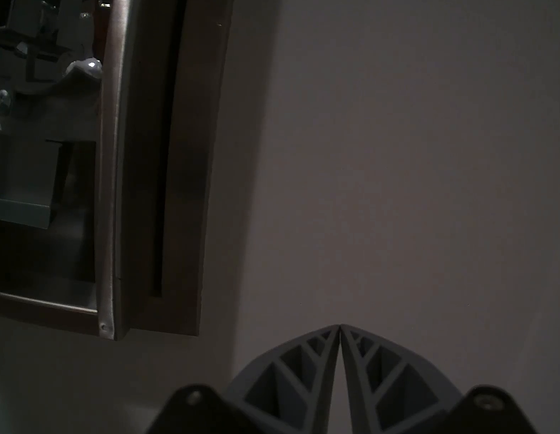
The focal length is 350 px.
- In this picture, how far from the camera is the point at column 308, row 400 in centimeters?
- about 7.7 cm
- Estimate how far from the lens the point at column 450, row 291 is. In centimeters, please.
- about 22.0 cm
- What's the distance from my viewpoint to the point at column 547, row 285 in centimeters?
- about 21.4 cm
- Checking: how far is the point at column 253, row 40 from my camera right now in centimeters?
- about 20.3 cm
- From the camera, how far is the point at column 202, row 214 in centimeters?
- about 20.8 cm
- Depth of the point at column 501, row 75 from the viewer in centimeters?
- about 19.5 cm
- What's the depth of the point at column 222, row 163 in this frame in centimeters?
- about 21.5 cm
